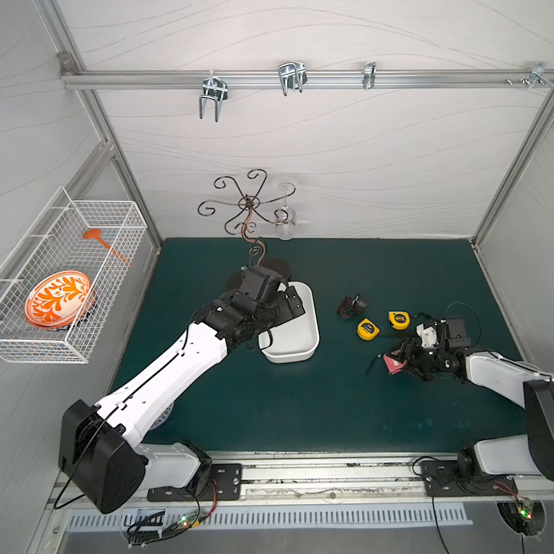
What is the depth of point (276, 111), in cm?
91.1
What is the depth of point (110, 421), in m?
0.41
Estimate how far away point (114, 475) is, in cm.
38.7
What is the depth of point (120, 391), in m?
0.44
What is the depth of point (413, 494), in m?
0.74
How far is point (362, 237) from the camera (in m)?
1.27
